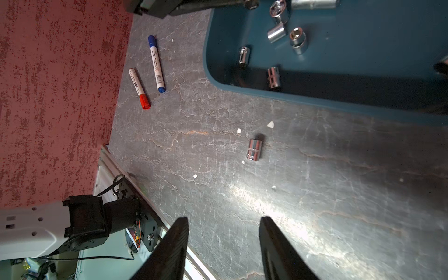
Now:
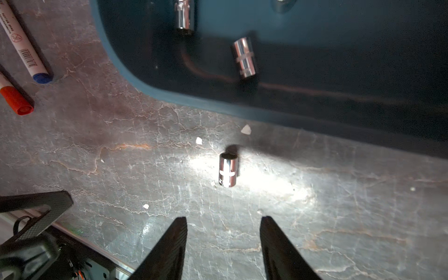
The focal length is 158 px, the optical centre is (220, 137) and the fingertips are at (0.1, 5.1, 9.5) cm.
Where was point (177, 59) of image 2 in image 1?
[235, 80]
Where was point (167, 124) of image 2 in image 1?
[221, 118]
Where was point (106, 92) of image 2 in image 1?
[191, 99]
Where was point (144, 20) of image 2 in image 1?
[222, 58]
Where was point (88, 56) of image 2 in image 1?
[187, 79]
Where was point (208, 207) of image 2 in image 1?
[236, 180]
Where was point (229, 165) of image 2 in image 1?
[256, 144]
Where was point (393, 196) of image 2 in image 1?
[384, 185]
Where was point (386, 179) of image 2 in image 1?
[377, 169]
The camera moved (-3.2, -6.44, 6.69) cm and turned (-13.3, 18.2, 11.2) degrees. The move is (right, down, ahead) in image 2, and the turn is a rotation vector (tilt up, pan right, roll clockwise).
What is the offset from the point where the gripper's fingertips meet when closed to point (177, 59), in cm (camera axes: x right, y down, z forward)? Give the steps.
In image 1: (235, 80)
Lens distortion: small
With the camera's turn undone = (235, 80) rotated by (13.3, -18.2, -11.2) degrees = (165, 34)
Shift in y = 34 - 59 = -25 px
Pixels from centre = 34 - 137 = -103 px
Depth = (focal length × move down - pixels from centre × move ahead) / shift = (158 × (-6.44) - (-103) × 6.69) / (-25) = (-1017.52 - (-689.07)) / (-25) = -328.45 / (-25) = 13.1 cm
Right of the camera ≈ -3.6 cm
Down from the camera ≈ -6.1 cm
Offset = (right, down, depth) - fingertips = (-3.6, -6.1, 13.1) - (0.1, 5.1, 9.5) = (-3.7, -11.2, 3.6) cm
Is that point where the fingertips would close? no
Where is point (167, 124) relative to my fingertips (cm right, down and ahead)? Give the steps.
In image 1: (221, 118)
Lens distortion: small
With the camera's turn undone = (221, 118) rotated by (13.3, -18.2, -11.2) degrees = (160, 82)
Shift in y = 82 - 124 = -42 px
Pixels from centre = 82 - 137 = -55 px
Depth = (focal length × move down - pixels from centre × move ahead) / shift = (158 × (-6.44) - (-55) × 6.69) / (-42) = (-1017.52 - (-367.95)) / (-42) = -649.57 / (-42) = 15.5 cm
Right of the camera = (x - centre x) × depth / focal length = (167 - 220) × 15.5 / 158 = -5.2 cm
Down from the camera = (y - centre y) × depth / focal length = (124 - 137) × 15.5 / 158 = -1.3 cm
Offset = (right, down, depth) - fingertips = (-5.2, -1.3, 15.5) - (0.1, 5.1, 9.5) = (-5.3, -6.4, 6.0) cm
Is that point where the fingertips would close? no
